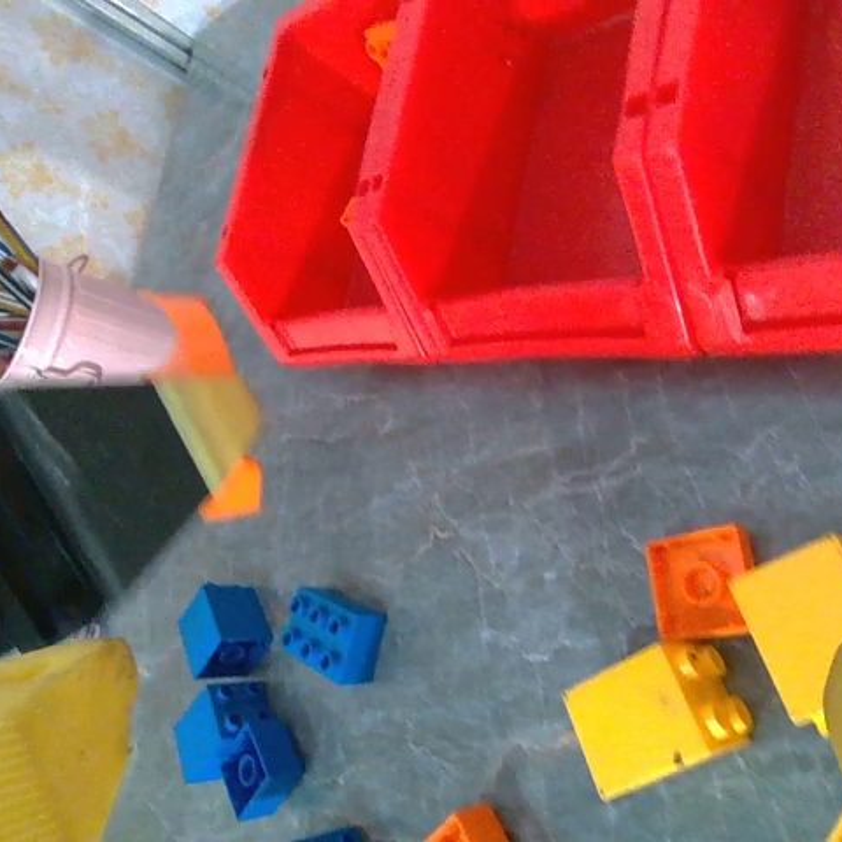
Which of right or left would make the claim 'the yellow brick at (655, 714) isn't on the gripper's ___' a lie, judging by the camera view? Right
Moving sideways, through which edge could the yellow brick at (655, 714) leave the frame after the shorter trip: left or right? Right
